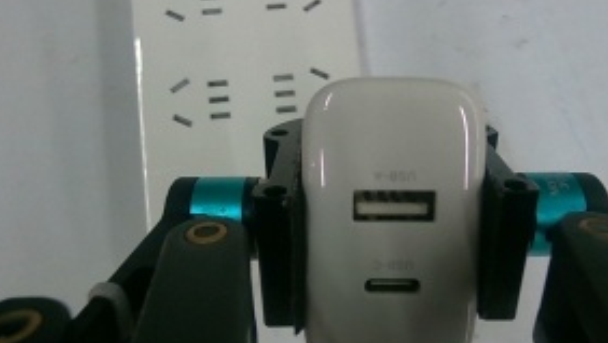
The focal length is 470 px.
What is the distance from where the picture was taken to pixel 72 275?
0.201 meters

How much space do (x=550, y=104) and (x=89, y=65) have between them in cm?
20.9

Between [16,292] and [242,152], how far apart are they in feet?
0.377

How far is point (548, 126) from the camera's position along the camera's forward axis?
0.681ft

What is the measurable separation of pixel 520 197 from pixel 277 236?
0.045 metres

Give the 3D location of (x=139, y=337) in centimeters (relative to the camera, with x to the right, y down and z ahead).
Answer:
(-2.0, 2.0, 5.7)

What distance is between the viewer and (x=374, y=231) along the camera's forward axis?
0.300 ft

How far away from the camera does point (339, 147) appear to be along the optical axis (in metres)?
0.092

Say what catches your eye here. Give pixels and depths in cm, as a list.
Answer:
- white USB charger [391,218]: 9.1 cm

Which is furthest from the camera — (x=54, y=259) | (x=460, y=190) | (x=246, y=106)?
(x=54, y=259)

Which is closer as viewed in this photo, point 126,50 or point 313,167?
point 313,167

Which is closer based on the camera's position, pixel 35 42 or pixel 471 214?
pixel 471 214

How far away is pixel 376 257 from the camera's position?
0.092m

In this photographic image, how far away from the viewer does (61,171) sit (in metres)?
0.207

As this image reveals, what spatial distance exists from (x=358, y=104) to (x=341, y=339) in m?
0.048

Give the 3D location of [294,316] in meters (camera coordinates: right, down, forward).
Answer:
(-0.002, 0.029, 0.094)

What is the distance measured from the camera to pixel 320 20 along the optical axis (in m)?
0.184

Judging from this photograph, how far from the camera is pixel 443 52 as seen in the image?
213 millimetres
